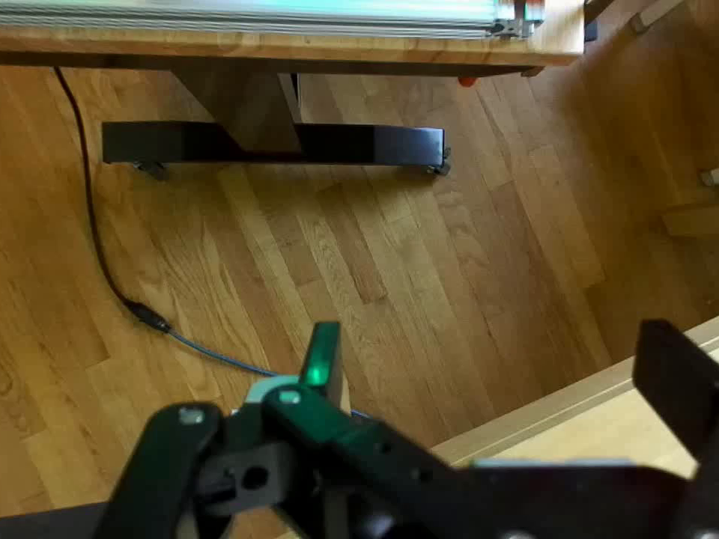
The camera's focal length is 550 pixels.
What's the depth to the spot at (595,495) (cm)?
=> 8.7 cm
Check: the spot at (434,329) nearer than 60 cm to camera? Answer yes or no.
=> No
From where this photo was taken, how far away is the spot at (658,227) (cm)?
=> 121.4 cm
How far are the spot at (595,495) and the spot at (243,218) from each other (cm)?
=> 113.7 cm
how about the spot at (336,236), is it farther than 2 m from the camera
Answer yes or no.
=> No
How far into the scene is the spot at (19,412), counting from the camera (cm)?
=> 118.4 cm
